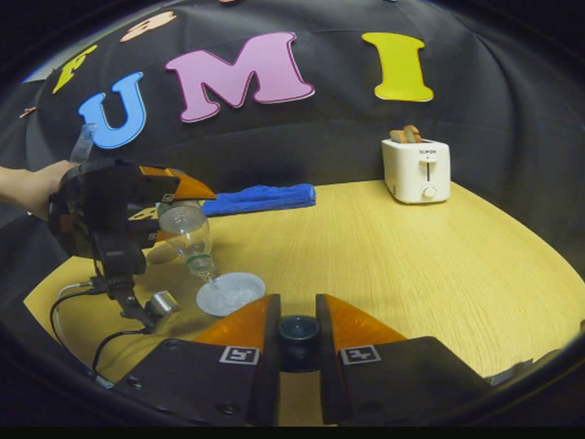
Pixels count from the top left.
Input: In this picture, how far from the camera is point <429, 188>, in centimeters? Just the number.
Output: 44.2
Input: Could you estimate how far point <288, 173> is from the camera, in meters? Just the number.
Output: 0.678
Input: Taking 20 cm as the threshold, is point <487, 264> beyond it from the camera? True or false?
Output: True.
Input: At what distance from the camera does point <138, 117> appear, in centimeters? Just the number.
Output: 54.3
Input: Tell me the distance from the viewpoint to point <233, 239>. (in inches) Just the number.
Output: 18.9
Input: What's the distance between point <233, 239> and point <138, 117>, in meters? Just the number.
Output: 0.572
